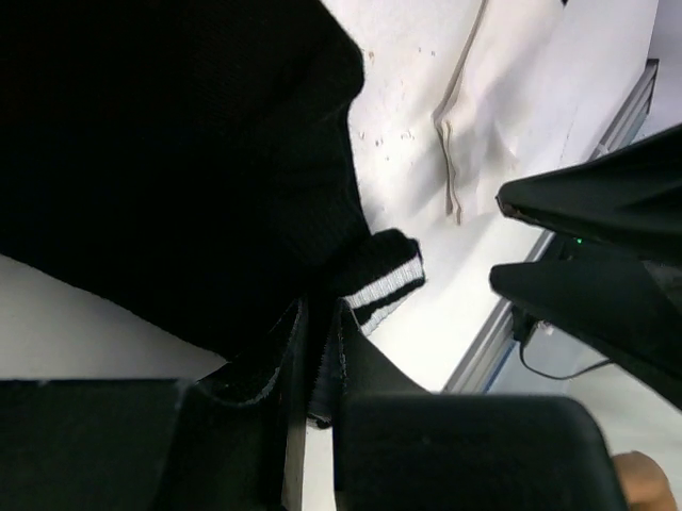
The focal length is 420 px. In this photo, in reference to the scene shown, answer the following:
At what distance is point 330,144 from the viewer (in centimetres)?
13.7

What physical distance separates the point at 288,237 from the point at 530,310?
99 mm

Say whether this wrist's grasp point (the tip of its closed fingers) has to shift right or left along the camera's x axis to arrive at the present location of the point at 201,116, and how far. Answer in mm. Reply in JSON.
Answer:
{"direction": "left", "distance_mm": 28}

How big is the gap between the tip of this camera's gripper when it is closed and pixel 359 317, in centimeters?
1.4

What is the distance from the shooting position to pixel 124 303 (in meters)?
0.10

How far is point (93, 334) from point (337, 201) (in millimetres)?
84

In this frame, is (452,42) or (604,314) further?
(452,42)

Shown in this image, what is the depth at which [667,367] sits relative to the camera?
0.438ft

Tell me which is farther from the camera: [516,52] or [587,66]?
[587,66]

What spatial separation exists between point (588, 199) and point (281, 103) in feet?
0.32

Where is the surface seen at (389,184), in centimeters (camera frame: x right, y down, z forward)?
(2.1, -3.1, 17.5)

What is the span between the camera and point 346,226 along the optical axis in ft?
0.49

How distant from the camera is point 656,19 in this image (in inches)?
18.17

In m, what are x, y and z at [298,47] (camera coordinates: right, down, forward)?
(-0.011, -0.060, 0.117)

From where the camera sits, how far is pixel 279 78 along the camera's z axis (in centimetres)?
11.6

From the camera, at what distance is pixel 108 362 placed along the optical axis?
0.11m

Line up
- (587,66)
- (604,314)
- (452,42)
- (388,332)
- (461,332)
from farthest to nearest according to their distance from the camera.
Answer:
1. (587,66)
2. (461,332)
3. (388,332)
4. (452,42)
5. (604,314)

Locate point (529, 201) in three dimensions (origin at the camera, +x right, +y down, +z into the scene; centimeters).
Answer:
(6.3, -1.9, 13.7)

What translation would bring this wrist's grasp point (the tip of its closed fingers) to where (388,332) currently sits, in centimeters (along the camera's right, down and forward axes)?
(3.1, 2.0, 6.4)

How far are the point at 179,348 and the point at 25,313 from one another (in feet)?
0.14

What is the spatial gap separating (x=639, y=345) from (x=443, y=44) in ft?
0.45

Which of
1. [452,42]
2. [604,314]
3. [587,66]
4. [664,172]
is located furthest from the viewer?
[587,66]

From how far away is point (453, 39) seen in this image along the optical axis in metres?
0.18

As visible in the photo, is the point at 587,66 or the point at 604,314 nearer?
the point at 604,314

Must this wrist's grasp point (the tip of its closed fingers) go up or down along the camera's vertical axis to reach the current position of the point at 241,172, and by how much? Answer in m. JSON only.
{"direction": "up", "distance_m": 0.041}

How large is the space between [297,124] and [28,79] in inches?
2.61

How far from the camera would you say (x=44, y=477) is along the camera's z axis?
30 mm
